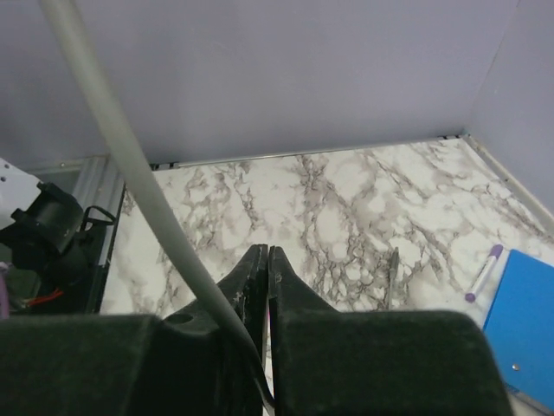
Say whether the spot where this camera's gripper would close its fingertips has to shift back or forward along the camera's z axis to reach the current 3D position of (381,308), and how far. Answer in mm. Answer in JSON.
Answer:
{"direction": "forward", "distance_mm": 313}

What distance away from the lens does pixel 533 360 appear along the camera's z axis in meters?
0.394

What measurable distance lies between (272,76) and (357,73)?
0.167 m

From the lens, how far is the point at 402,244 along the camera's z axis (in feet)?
1.762

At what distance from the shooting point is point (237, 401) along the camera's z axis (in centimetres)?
6.9

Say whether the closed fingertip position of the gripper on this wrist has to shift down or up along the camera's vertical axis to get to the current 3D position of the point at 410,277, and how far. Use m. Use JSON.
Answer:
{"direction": "down", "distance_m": 0.079}

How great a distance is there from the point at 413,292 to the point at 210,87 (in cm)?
48.8

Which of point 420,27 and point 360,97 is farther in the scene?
point 360,97

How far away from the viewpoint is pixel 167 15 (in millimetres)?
528

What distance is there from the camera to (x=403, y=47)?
0.629 m

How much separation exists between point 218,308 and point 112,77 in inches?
24.76

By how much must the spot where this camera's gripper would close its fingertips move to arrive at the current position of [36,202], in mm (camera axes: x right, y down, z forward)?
(-278, -29, 243)

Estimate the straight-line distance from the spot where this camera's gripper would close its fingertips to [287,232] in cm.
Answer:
40.8

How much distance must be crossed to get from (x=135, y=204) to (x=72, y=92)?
0.228m

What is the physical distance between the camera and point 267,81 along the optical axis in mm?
632

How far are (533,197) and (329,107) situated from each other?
416 mm

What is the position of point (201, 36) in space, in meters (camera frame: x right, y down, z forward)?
(-0.130, -0.288, 0.559)

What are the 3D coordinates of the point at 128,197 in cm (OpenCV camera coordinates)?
(-27.6, -2.4, 61.7)

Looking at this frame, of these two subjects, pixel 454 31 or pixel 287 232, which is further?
pixel 454 31

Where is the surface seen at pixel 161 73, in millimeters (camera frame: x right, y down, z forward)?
(-207, -240, 591)

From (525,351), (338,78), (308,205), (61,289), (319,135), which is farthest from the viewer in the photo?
(319,135)

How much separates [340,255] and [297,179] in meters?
0.187

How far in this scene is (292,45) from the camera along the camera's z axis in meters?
0.593

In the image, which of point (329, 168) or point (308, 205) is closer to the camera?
point (308, 205)

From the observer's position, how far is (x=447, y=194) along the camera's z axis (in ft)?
2.018

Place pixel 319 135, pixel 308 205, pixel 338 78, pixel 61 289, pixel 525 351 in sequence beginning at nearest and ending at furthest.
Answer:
1. pixel 525 351
2. pixel 61 289
3. pixel 308 205
4. pixel 338 78
5. pixel 319 135

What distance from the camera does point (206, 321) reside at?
2.78 inches
